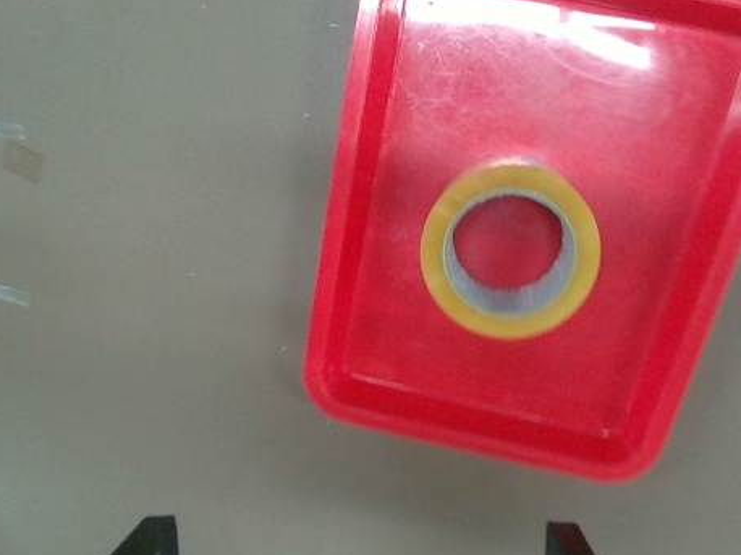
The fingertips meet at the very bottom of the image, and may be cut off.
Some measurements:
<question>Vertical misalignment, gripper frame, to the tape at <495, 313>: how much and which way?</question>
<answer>Up 2.7 centimetres</answer>
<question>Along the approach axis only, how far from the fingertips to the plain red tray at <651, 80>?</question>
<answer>24.8 centimetres</answer>
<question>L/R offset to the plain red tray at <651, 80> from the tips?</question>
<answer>Right 16.6 centimetres</answer>
